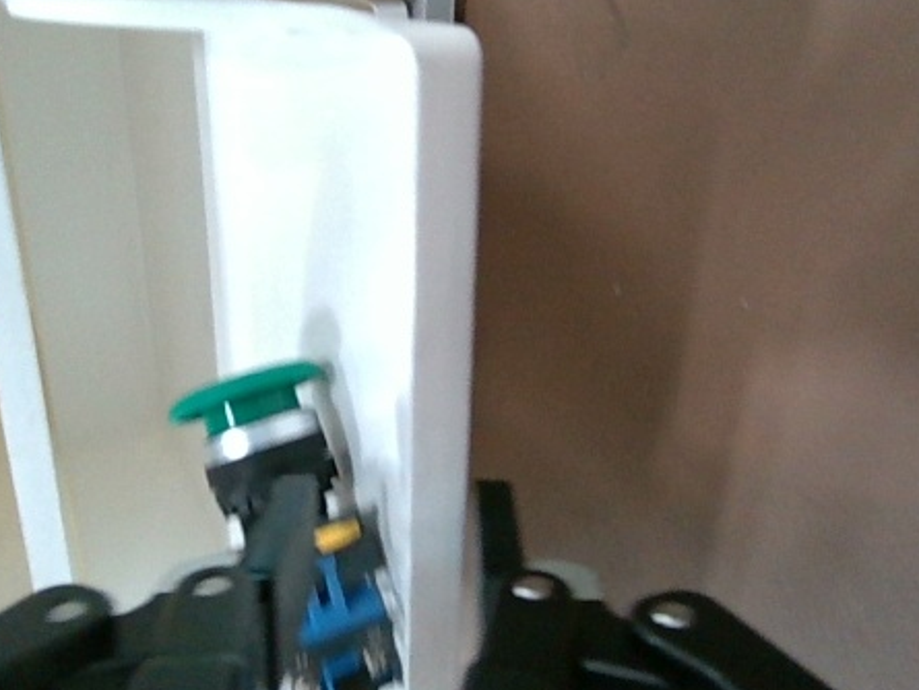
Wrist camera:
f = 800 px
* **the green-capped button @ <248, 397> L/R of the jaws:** left
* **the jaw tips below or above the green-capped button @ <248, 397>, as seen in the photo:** below
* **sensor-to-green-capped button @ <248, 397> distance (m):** 0.21
